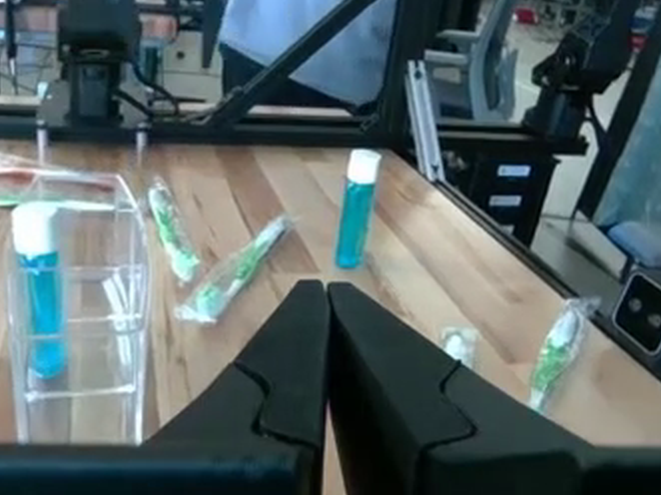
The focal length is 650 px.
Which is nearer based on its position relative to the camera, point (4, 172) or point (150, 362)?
point (150, 362)

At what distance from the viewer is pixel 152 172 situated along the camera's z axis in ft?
2.315

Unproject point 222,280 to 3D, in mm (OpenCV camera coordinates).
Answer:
(-88, 26, 518)

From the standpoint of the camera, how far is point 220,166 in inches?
29.73

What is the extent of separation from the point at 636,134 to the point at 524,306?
2.362 meters

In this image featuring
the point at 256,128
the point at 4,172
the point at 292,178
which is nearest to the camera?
the point at 4,172

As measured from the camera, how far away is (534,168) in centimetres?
123.8

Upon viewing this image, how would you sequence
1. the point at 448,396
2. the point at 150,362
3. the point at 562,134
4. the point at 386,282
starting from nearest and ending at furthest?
the point at 448,396 → the point at 150,362 → the point at 386,282 → the point at 562,134

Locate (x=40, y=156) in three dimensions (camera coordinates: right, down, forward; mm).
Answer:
(-329, -103, 700)

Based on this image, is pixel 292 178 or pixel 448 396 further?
pixel 292 178

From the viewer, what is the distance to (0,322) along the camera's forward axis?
430 mm

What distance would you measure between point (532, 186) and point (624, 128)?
66.16 inches

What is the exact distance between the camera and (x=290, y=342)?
8.2cm

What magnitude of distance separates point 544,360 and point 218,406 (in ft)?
1.432

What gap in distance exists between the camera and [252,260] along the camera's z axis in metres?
0.551

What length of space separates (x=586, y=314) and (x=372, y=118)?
47.3 centimetres

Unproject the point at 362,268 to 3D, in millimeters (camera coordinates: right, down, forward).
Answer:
(27, 18, 581)

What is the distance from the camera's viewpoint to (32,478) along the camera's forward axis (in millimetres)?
35

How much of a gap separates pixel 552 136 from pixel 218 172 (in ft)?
2.326

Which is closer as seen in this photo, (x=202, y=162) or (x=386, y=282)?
(x=386, y=282)

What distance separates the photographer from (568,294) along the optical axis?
598 millimetres

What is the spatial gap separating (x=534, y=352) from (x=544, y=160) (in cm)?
79.9

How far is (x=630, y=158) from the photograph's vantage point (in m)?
2.677
